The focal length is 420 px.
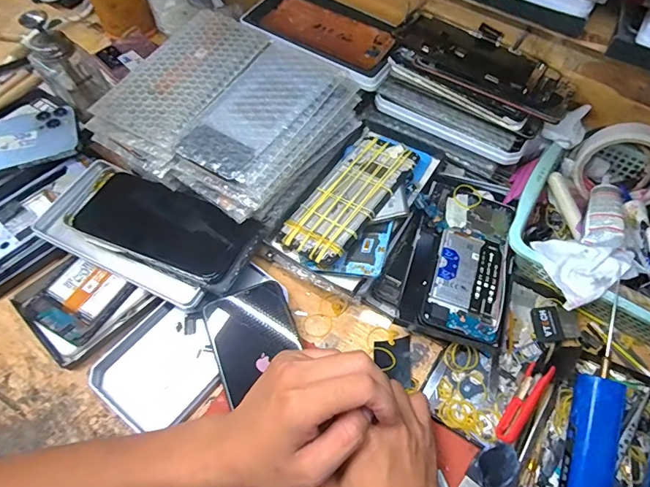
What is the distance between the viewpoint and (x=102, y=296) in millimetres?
432

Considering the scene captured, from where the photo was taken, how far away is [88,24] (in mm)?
688

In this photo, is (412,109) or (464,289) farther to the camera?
(412,109)

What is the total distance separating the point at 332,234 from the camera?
398mm

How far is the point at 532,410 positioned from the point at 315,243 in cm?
24.8

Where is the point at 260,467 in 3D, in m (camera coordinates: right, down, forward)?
(-0.040, 0.146, 0.279)

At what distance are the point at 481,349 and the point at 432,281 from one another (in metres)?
0.085

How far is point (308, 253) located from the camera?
0.399 m

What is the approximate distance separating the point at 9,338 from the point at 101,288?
9.1cm

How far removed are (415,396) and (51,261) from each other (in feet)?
1.269

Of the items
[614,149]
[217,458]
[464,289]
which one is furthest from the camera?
[614,149]

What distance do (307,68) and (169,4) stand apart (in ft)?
0.952

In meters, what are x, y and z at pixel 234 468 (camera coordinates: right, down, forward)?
(-0.059, 0.151, 0.289)

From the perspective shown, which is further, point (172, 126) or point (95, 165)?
point (95, 165)

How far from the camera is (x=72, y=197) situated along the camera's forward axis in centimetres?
46.8

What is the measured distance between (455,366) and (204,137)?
1.034 feet

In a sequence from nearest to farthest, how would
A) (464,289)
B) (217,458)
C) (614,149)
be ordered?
(217,458), (464,289), (614,149)

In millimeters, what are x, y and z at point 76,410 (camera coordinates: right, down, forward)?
(-214, 147, 397)

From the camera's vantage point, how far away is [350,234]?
395 mm

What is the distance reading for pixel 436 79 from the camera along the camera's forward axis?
42.5 cm

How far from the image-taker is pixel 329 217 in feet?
1.352

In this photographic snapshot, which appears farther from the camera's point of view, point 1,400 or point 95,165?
point 95,165

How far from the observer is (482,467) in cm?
33.8
